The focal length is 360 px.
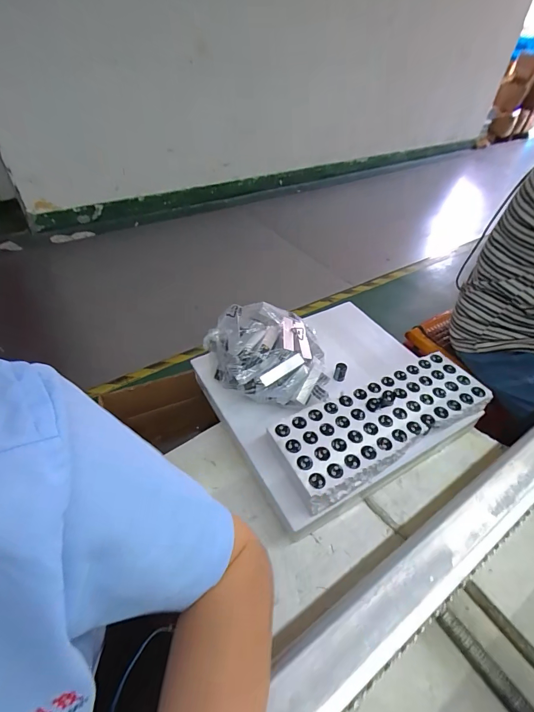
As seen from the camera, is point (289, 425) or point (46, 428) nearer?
point (46, 428)

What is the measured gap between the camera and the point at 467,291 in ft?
2.840

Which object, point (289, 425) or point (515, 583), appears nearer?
point (515, 583)

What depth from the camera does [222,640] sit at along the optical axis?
0.228m

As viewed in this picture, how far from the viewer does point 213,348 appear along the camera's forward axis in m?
0.662

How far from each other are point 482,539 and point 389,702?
6.87 inches

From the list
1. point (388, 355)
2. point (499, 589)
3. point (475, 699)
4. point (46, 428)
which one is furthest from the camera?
point (388, 355)

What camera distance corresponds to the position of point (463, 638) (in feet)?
1.118

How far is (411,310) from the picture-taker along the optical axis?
1916mm

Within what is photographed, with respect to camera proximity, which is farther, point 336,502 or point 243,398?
point 243,398

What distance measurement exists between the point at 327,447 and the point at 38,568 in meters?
0.451

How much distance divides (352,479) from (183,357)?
121.5 centimetres

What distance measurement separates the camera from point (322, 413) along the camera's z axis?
1.947 ft

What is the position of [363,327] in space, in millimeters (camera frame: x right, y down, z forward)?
(217, -63, 798)

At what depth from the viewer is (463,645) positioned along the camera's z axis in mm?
338

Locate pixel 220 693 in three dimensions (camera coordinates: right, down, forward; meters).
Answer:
(-0.027, 0.198, 0.209)

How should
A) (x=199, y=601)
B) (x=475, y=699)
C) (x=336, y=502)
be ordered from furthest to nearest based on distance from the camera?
(x=336, y=502), (x=475, y=699), (x=199, y=601)

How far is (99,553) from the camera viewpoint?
0.599ft

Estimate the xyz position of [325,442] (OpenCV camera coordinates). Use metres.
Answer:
(0.090, 0.135, 0.551)

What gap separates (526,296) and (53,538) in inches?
35.66

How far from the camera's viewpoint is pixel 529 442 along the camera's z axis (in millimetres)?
408

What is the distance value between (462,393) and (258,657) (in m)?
0.561

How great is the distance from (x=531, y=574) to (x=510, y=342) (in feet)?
1.784
